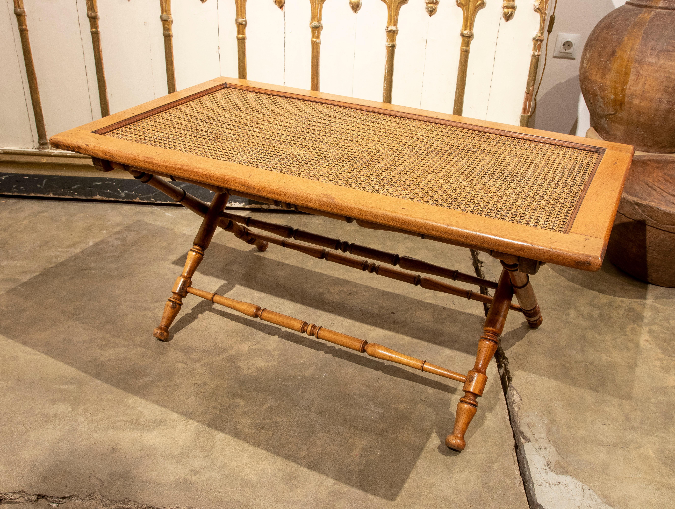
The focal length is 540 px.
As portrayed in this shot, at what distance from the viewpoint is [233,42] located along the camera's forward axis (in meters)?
2.76

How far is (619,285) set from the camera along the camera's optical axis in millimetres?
2496

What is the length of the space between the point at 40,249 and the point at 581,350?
2.41 meters

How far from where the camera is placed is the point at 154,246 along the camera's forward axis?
8.71ft

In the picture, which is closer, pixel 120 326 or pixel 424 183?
pixel 424 183

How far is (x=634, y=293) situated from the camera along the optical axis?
2.44 m

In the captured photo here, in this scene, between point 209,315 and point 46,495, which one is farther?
point 209,315

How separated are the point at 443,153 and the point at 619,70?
1402 mm

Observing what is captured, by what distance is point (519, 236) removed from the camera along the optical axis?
121 cm

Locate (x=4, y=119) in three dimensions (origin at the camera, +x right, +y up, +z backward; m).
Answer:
(-1.77, 0.72, -2.90)

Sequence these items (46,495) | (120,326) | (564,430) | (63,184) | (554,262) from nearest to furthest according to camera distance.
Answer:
(554,262) → (46,495) → (564,430) → (120,326) → (63,184)

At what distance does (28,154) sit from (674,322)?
3.24 meters

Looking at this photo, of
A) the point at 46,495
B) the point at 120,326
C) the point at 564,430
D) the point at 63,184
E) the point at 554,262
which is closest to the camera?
the point at 554,262

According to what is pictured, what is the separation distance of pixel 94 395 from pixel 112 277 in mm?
738

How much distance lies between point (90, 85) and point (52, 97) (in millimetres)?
218

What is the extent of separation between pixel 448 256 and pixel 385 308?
1.94 feet

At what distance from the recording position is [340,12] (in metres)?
2.65

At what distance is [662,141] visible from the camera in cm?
262

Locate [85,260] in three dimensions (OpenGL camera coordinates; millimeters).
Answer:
(-1159, -30, -2500)

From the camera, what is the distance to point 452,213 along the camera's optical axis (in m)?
1.29

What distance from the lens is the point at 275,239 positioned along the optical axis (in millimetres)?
2326

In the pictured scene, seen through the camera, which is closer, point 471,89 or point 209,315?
point 209,315

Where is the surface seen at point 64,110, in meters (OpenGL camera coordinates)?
(-1.45, 0.77, -2.90)
